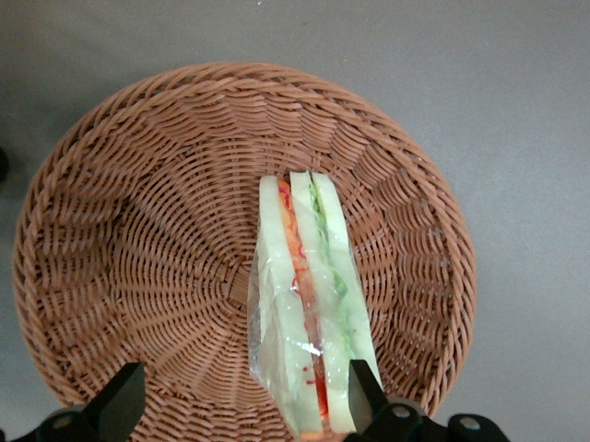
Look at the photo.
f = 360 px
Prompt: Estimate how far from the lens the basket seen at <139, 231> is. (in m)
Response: approximately 0.260 m

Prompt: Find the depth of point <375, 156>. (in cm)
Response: approximately 21.4 cm

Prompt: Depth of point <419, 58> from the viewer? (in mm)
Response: approximately 243 mm

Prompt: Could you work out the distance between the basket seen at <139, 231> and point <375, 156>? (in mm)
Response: approximately 174 mm

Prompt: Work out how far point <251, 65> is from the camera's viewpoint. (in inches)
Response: approximately 7.8 in

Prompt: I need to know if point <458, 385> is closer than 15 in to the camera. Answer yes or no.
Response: yes

